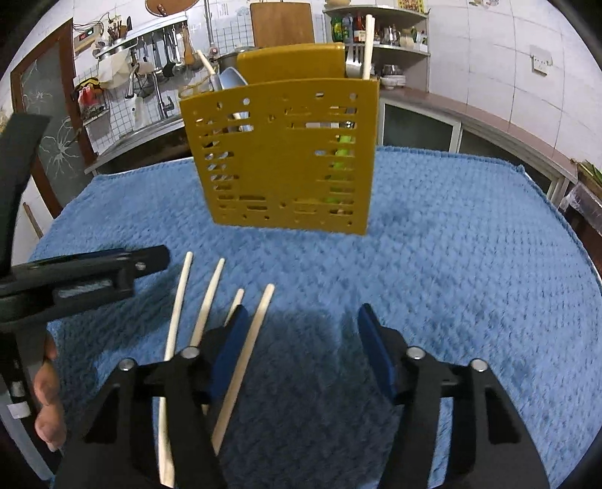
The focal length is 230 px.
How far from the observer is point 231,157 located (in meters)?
0.17

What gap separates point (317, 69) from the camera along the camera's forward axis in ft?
0.55

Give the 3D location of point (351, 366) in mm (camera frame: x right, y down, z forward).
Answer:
(30, 70, 122)

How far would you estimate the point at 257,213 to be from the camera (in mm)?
208

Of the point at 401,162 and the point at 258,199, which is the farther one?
the point at 401,162

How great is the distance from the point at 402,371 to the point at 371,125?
144 mm

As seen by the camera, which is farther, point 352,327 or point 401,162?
point 401,162

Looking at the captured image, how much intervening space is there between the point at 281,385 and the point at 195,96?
0.21 m

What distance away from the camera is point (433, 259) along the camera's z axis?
0.569ft

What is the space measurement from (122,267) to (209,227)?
0.13 meters

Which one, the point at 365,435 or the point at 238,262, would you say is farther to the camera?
the point at 238,262

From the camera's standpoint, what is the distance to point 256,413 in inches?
4.08

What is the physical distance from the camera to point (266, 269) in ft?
0.59

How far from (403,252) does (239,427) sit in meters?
0.18

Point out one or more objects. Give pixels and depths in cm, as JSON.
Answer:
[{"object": "yellow utensil holder", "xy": [282, 162], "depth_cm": 16.8}, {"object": "blue towel", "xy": [452, 282], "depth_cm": 15.5}, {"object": "fork", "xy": [354, 62], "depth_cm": 15.9}]

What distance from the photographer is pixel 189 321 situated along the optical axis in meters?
0.15

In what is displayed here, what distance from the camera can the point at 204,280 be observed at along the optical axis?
0.18 meters

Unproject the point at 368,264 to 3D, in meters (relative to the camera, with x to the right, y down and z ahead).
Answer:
(0.052, 0.014, 0.176)
